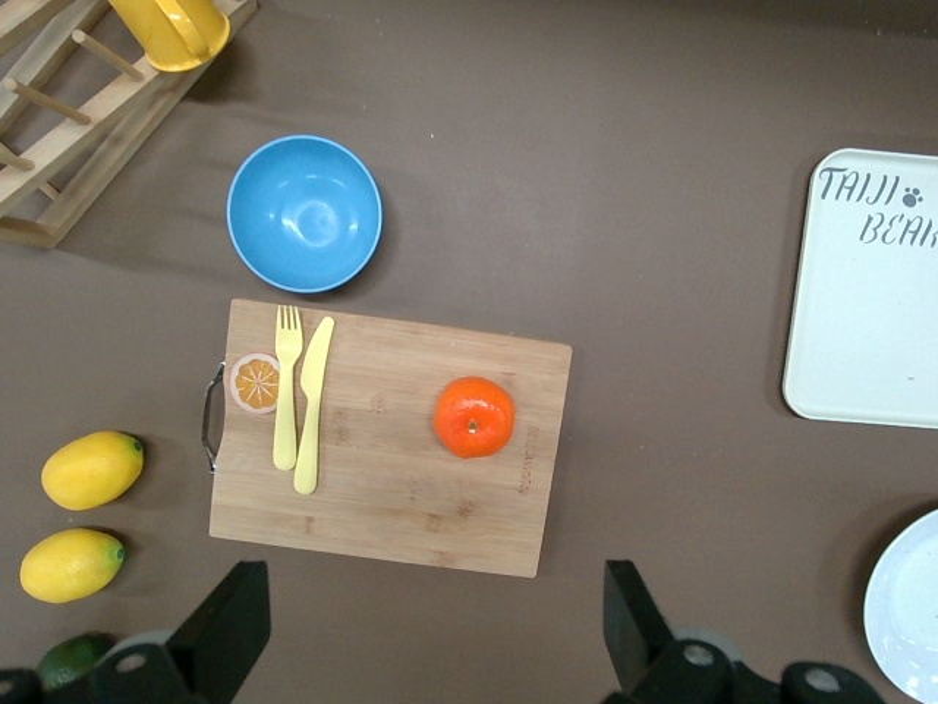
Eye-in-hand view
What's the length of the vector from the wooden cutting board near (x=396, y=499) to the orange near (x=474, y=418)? 13.2 cm
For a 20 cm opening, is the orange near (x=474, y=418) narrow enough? yes
